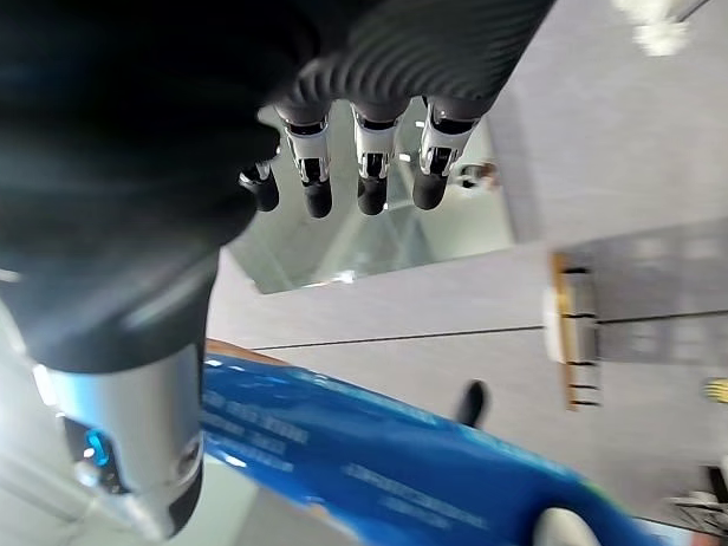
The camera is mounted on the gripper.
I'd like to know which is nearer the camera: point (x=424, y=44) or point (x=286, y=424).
Point (x=424, y=44)
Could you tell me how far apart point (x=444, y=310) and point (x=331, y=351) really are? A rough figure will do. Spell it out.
Thirty-nine centimetres
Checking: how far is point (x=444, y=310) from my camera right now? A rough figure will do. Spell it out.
Seventy-nine centimetres
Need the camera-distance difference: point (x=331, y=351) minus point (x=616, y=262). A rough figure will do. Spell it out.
Forty-two centimetres
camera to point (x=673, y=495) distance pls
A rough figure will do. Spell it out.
Ninety-one centimetres
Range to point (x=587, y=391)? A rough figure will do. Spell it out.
Sixty-nine centimetres
